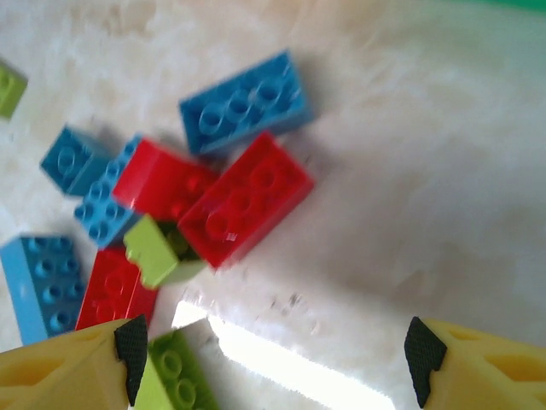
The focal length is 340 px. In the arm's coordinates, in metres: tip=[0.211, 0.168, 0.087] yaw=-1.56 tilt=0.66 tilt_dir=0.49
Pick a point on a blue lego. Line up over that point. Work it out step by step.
Blue lego: pixel (46, 288)
Going straight down, the gripper lands at: (326, 298)
Offset right in the picture ≈ -0.155 m
Offset up in the picture ≈ 0.002 m
Picture right, in the arm's axes = (cos(yaw), sin(yaw)) = (cos(-1.56), sin(-1.56)) = (0.011, -1.000)
Picture up, in the arm's axes = (-sin(yaw), cos(yaw)) = (1.000, 0.011)
Move = offset right × picture right + offset up × picture up = -0.155 × (0.011, -1.000) + 0.002 × (1.000, 0.011) = (0.000, 0.155) m
Target = tip + move = (0.211, 0.168) + (0.000, 0.155) = (0.211, 0.323) m
Length of the move = √(0.000² + 0.155²) = 0.155 m
Lined up before the move (within 0.02 m)? 0.155 ≥ 0.02, so no
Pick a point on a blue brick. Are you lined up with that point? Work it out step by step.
Blue brick: pixel (264, 97)
Going straight down, the gripper lands at: (326, 298)
Offset right in the picture ≈ -0.024 m
Offset up in the picture ≈ 0.097 m
Picture right, in the arm's axes = (cos(yaw), sin(yaw)) = (cos(-1.56), sin(-1.56)) = (0.011, -1.000)
Picture up, in the arm's axes = (-sin(yaw), cos(yaw)) = (1.000, 0.011)
Move = offset right × picture right + offset up × picture up = -0.024 × (0.011, -1.000) + 0.097 × (1.000, 0.011) = (0.097, 0.025) m
Target = tip + move = (0.211, 0.168) + (0.097, 0.025) = (0.308, 0.193) m
Length of the move = √(0.097² + 0.025²) = 0.100 m
Lined up (within 0.02 m)? 0.100 ≥ 0.02, so no
